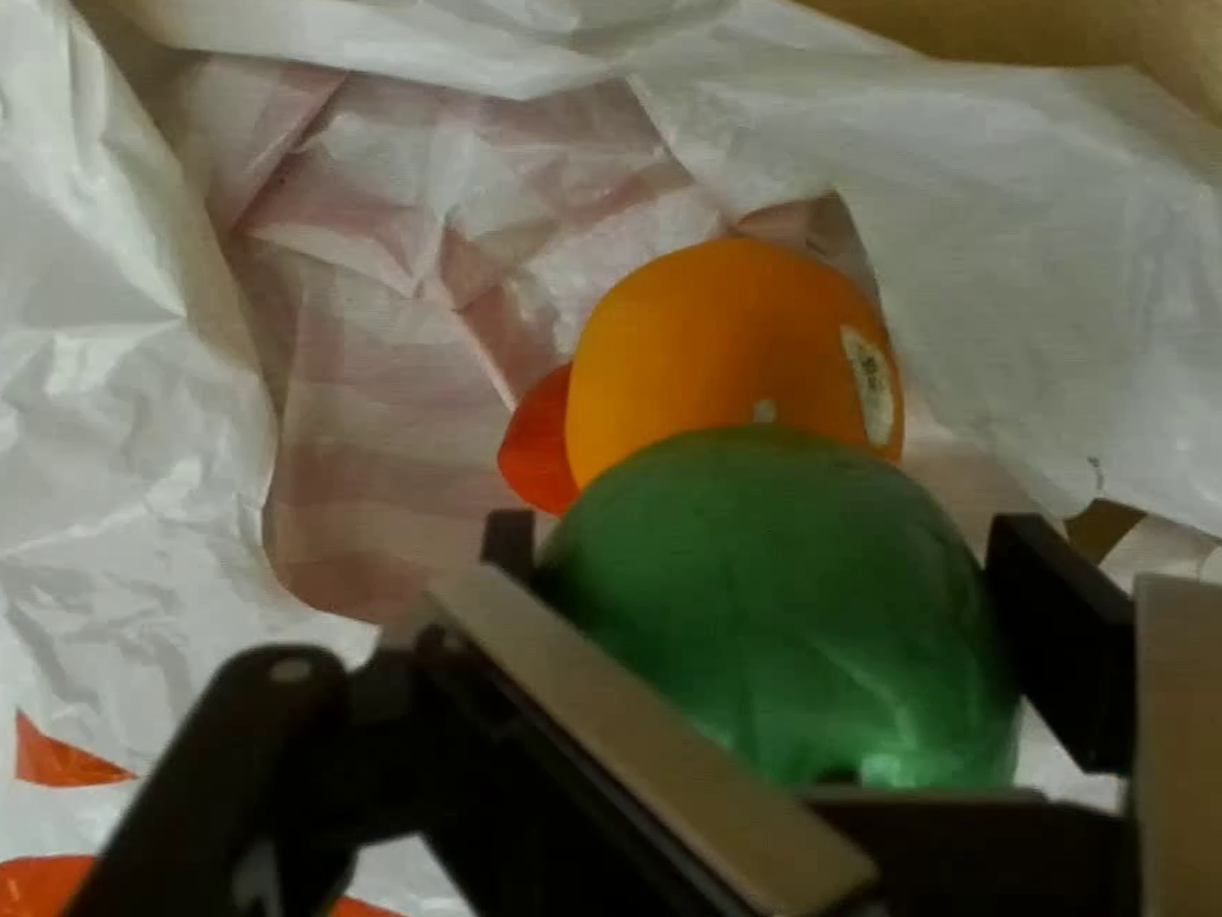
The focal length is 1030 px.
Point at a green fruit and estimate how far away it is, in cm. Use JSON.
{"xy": [760, 567], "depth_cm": 12.9}
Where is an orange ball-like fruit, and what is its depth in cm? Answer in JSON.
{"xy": [778, 352], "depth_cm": 17.7}
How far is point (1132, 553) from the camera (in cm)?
23.0
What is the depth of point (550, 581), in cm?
13.9
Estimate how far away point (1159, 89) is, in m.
0.202
